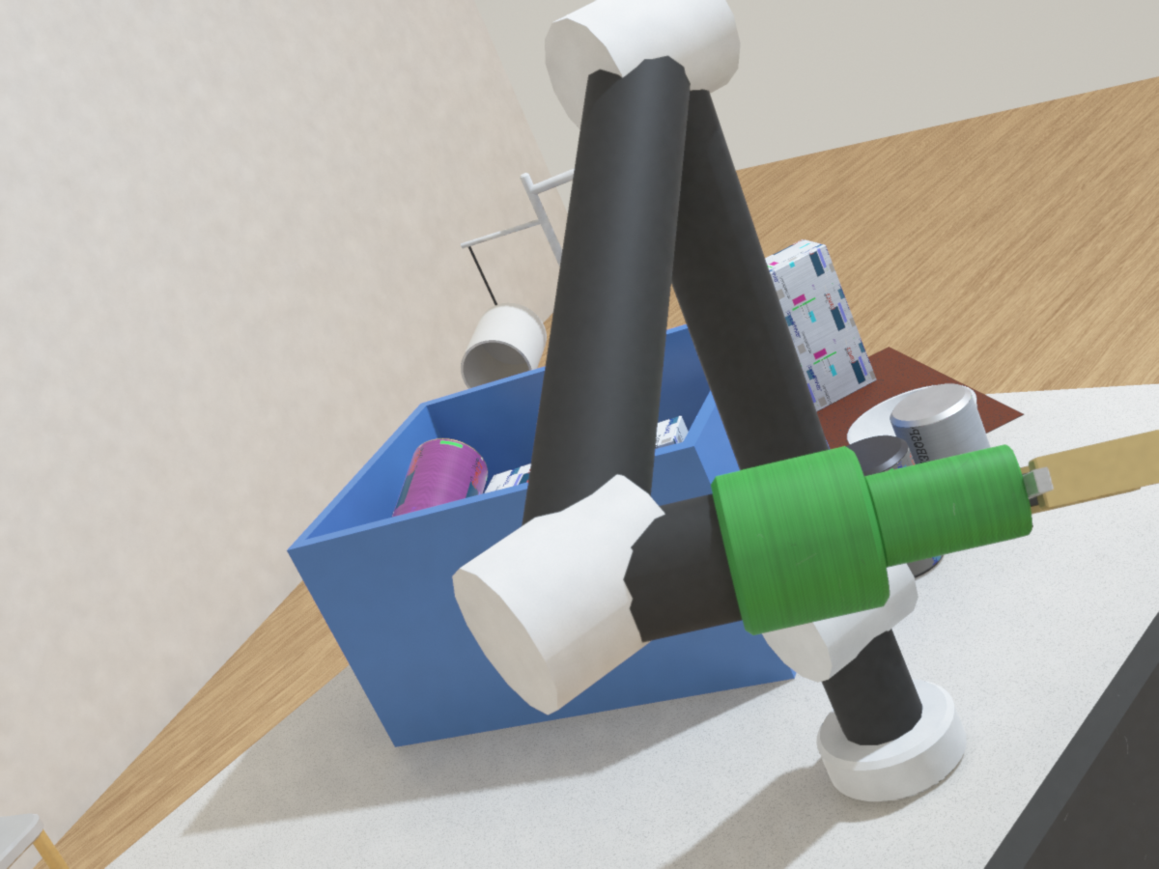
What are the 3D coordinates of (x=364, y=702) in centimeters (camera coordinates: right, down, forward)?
(-21.7, 27.1, 146.8)

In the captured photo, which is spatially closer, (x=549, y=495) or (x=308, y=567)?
(x=549, y=495)

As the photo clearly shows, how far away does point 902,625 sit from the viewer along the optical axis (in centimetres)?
118.4

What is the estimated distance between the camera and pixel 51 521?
3767 millimetres

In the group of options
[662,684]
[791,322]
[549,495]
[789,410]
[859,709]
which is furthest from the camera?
[791,322]

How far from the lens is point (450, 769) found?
1.277m

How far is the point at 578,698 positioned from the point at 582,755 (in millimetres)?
64

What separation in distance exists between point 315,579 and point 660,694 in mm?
322

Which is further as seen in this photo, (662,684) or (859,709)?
(662,684)

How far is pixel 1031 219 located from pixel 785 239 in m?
1.201

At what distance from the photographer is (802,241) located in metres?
1.663

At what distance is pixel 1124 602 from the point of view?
108.7 centimetres

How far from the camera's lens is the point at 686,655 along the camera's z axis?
120.0 cm

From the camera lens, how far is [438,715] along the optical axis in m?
1.318

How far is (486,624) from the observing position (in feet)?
2.127

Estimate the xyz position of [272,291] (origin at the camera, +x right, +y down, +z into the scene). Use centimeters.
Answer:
(-99.4, -46.5, 470.4)

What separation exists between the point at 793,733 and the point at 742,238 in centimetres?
43.3
